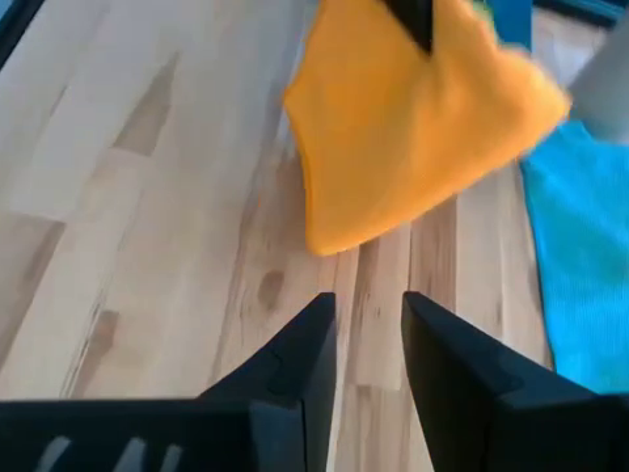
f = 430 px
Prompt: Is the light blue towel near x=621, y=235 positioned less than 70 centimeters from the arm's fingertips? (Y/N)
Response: Y

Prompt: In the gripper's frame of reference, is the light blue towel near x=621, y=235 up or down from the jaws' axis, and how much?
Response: 7.7 centimeters down

